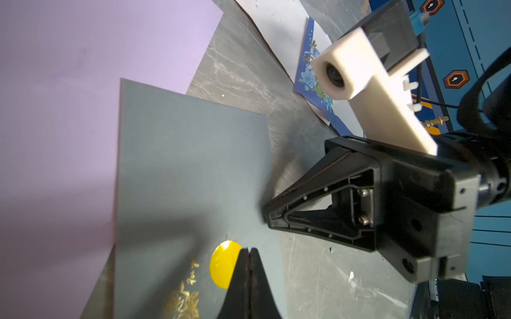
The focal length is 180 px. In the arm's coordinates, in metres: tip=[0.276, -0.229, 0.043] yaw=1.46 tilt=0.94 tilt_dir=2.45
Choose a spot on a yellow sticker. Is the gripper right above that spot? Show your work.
Yellow sticker: pixel (222, 263)
Spot straight below the gripper: (224, 249)
Offset right in the picture ≈ -0.001 m
Offset up in the picture ≈ -0.008 m
Picture right, in the arm's axes = (cos(yaw), sin(yaw)) = (cos(1.46), sin(1.46)) = (0.111, 0.994)
Picture up, in the arm's axes = (-sin(yaw), cos(yaw)) = (-0.994, 0.111)
Move = offset right × picture right + offset up × picture up = -0.001 × (0.111, 0.994) + (-0.008) × (-0.994, 0.111) = (0.008, -0.002) m
Goal = tip + move = (0.276, -0.229) + (0.008, -0.002) = (0.284, -0.231) m
Length of the move = √(0.008² + (-0.002)²) = 0.008 m
Lined up (within 0.02 m)? 0.008 < 0.02, so yes
